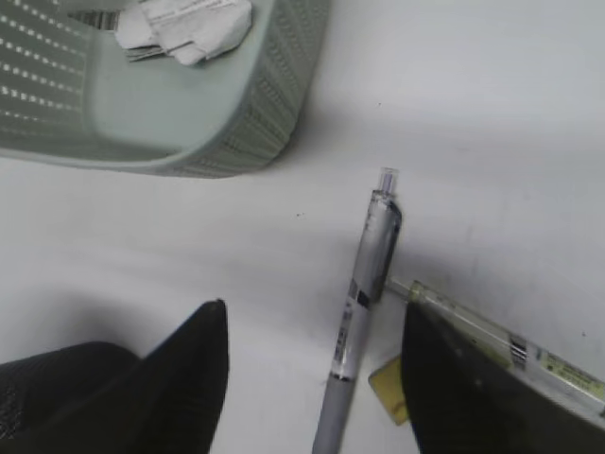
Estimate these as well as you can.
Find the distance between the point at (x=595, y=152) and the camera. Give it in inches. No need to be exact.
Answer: Its depth is about 8 in.
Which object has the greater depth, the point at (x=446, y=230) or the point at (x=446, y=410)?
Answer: The point at (x=446, y=230) is deeper.
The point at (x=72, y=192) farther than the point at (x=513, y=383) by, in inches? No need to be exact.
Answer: Roughly 7 in farther from the camera.
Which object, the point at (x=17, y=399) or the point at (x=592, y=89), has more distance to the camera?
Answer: The farther one is the point at (x=592, y=89).
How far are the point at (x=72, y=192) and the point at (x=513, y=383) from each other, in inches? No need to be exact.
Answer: Around 9 in, point to point.
